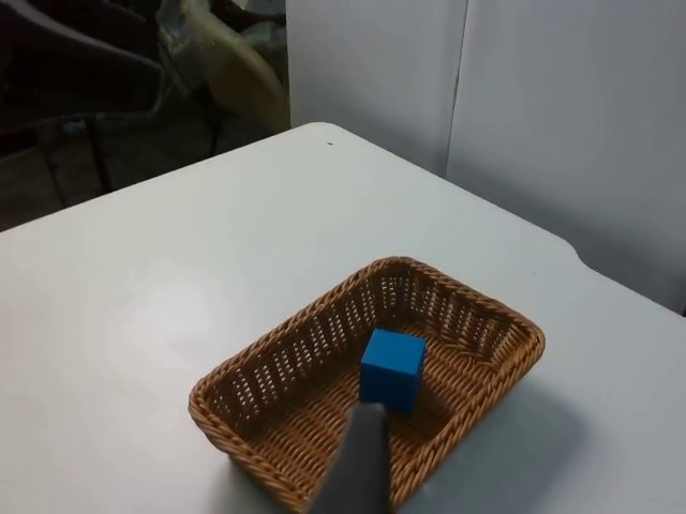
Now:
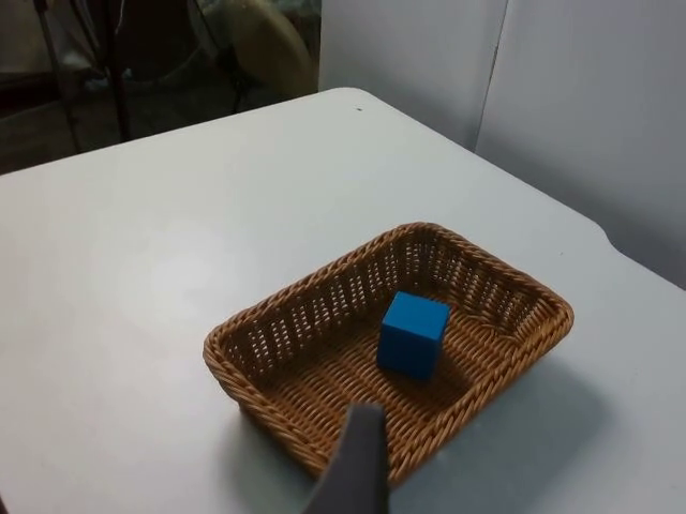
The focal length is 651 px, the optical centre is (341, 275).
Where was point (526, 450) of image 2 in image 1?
[509, 475]
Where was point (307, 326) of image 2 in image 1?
[289, 368]
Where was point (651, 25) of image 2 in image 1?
[600, 49]
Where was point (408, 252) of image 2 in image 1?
[384, 286]
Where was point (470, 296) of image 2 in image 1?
[446, 325]
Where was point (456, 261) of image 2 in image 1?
[430, 292]
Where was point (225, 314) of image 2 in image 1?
[211, 365]
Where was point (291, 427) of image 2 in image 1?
[277, 476]
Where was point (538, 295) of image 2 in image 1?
[510, 321]
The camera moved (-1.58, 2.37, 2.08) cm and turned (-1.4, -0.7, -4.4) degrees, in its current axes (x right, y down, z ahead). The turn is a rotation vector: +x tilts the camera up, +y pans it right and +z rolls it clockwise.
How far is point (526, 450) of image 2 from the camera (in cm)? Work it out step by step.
Same point in image 1: (509, 475)
Lens distortion: small
Corrected for the turn = (509, 475) rotated by (1.4, 0.7, 4.4) degrees = (501, 471)
Shift in x = 501 − 526 = -25 px
Pixels from centre = 501 − 341 = 160 px
Depth = (focal length × move right − pixels from centre × move ahead) / shift = (651 × (-1.58) − 160 × 2.08) / (-25) = (-1028.58 − 332.8) / (-25) = -1361.38 / (-25) = 54.5 cm
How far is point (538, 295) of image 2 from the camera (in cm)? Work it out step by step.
Same point in image 1: (510, 321)
Lens distortion: small
Corrected for the turn = (510, 321) rotated by (1.4, 0.7, 4.4) degrees = (515, 318)
Shift in x = 515 − 538 = -23 px
Pixels from centre = 515 − 341 = 174 px
Depth = (focal length × move right − pixels from centre × move ahead) / shift = (651 × (-1.58) − 174 × 2.08) / (-23) = (-1028.58 − 361.92) / (-23) = -1390.5 / (-23) = 60.5 cm
